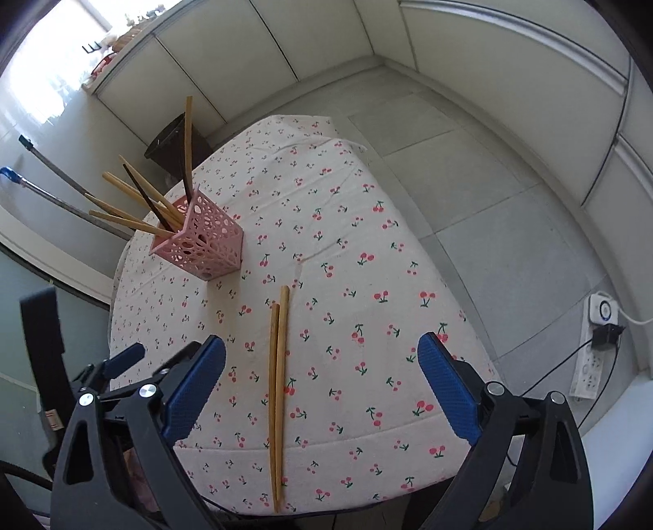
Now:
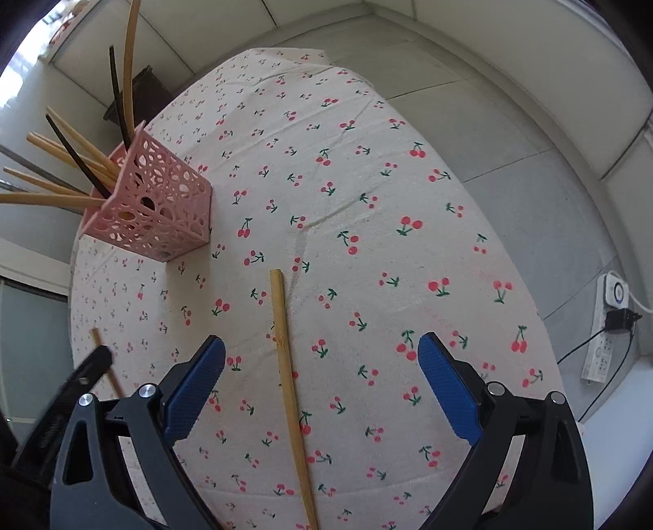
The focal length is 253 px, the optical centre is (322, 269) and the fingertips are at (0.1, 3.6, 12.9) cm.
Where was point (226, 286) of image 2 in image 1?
[249, 297]
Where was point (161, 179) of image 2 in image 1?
[210, 223]
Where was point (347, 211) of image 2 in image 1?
[328, 250]
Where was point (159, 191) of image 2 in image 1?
[209, 231]
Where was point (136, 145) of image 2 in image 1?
[195, 199]
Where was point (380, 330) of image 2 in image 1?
[342, 324]
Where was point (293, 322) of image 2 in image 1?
[290, 319]
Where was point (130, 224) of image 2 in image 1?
[188, 251]
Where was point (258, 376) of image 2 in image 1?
[263, 354]
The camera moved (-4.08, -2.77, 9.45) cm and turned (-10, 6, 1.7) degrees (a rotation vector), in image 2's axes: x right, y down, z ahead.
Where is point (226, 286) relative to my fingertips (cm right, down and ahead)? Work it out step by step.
In image 1: (249, 297)
Lens distortion: small
Corrected for the turn = (249, 297) rotated by (10, -6, -1.7) degrees = (220, 256)
Shift in y = 256 - 286 = -30 px
Pixels from centre = 256 - 269 = -13 px
Depth = (focal length * move down - pixels from centre * move ahead) / shift = (253 * (-2.77) - (-13) * 9.45) / (-30) = (-700.81 - (-122.85)) / (-30) = -577.96 / (-30) = 19.3 cm
Right of the camera ≈ -7.7 cm
Down from the camera ≈ 1.4 cm
Offset = (right, down, depth) - fingertips = (-7.7, 1.4, 19.3) - (0.1, 3.6, 12.9) = (-7.8, -2.2, 6.4) cm
Between the fingers? no
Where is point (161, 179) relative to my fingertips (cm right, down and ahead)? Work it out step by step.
In image 1: (210, 223)
Lens distortion: too large to triangulate
Depth by eye ≈ 15.5 cm
Right of the camera ≈ -12.2 cm
Down from the camera ≈ -6.9 cm
Offset = (right, down, depth) - fingertips = (-12.2, -6.9, 15.5) - (0.1, 3.6, 12.9) = (-12.3, -10.5, 2.6) cm
Between the fingers? no
